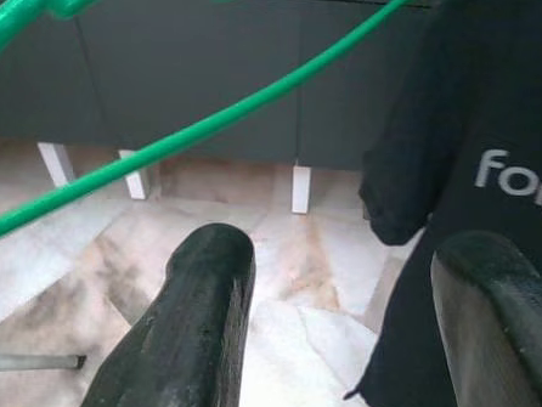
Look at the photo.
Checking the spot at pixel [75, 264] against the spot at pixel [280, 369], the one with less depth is the spot at pixel [280, 369].
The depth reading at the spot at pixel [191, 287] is 8 centimetres.
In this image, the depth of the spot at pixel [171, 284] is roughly 8 centimetres.
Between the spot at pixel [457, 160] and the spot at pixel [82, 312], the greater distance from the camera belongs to the spot at pixel [82, 312].
